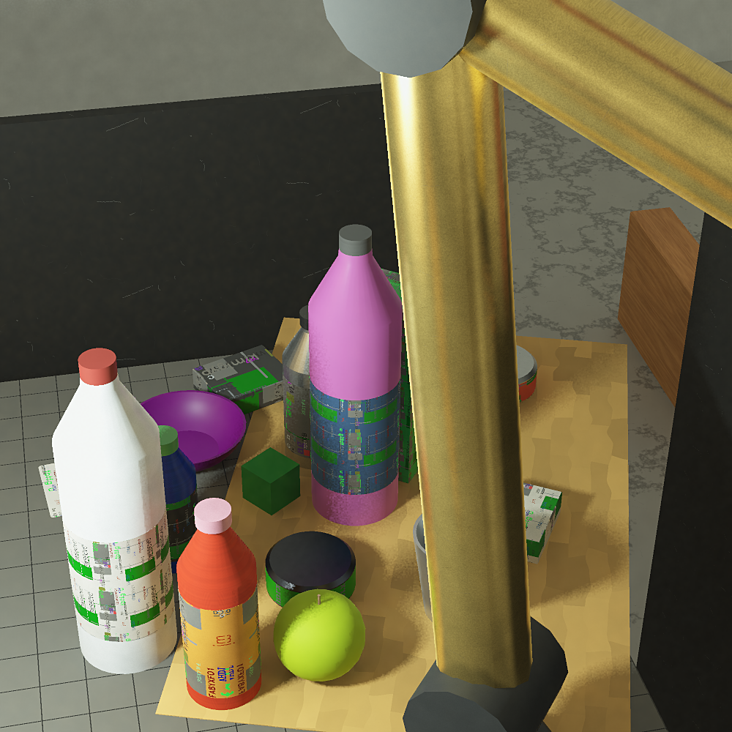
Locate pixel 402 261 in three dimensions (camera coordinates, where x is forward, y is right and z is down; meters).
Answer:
(1.001, 0.024, -0.068)

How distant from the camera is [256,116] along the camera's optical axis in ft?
6.045

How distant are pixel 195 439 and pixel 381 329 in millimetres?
326

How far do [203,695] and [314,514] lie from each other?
0.896 ft

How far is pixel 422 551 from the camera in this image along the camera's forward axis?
1372 mm

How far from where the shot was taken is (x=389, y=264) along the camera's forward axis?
2003 millimetres

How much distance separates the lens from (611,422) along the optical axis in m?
1.683

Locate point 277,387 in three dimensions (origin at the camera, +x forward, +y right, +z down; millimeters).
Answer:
(1697, -98, 24)

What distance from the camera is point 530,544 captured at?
148.4 cm

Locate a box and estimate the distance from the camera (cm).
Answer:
(244, 378), 170.0 cm

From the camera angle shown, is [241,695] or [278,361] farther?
[278,361]

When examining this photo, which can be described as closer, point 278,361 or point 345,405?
point 345,405

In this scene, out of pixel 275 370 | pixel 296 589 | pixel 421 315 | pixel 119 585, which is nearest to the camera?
pixel 421 315

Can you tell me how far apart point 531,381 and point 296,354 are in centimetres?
29.8

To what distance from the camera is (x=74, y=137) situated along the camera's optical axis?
180.7 centimetres

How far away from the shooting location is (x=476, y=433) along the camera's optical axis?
104.6 centimetres

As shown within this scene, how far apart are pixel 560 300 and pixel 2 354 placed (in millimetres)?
1772

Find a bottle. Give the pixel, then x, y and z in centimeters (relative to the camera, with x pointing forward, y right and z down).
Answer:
(355, 386), at (144.2, -1.0, 1.9)

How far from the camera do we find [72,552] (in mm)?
1313
